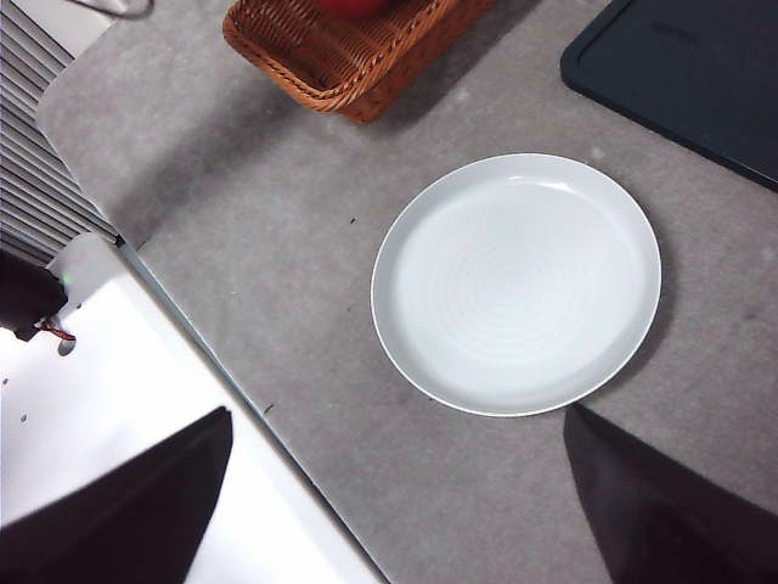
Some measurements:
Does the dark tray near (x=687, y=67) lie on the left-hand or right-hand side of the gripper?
In this image, the dark tray sits on the gripper's right.
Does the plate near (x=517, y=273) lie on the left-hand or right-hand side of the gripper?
In this image, the plate sits on the gripper's right.
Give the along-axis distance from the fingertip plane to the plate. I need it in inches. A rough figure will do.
Along where the gripper points, the separation between its tips and the plate is 10 in.
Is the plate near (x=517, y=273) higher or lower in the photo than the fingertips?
The plate near (x=517, y=273) is higher in the photo.
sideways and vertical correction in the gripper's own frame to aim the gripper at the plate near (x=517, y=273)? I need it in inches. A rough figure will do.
The sideways and vertical offset from the gripper's axis to the plate near (x=517, y=273) is 3 in right and 2 in down.
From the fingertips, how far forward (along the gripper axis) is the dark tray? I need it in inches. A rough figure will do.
Counting only the direction the gripper points, the dark tray is ahead of the jaw tips by 12 in.
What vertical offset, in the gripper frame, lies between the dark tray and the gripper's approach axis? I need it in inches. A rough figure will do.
Looking through the wrist camera, the vertical separation between the gripper's forward line and the dark tray is 3 in up.
